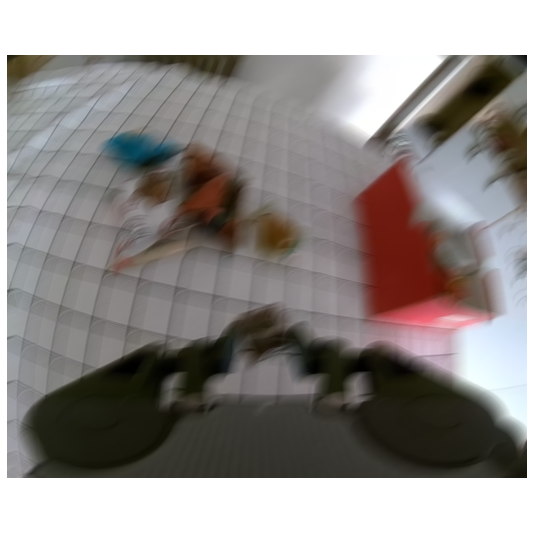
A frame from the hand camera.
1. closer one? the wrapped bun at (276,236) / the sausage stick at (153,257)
The sausage stick
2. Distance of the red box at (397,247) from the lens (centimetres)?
27.1 cm
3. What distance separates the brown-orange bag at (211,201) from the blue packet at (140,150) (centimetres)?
11.5 cm
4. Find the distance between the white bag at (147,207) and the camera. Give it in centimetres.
20.8 cm
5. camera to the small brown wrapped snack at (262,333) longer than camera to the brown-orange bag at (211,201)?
No
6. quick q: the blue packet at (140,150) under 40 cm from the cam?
Yes
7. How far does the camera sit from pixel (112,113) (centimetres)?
25.9 cm
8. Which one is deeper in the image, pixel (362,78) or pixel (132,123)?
Pixel (362,78)
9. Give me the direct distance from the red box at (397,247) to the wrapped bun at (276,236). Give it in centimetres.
15.4 cm
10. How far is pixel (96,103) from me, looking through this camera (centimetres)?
24.7 cm
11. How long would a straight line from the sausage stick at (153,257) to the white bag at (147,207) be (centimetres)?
4.8 cm
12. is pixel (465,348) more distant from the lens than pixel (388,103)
Yes
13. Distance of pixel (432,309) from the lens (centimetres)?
23.4 cm
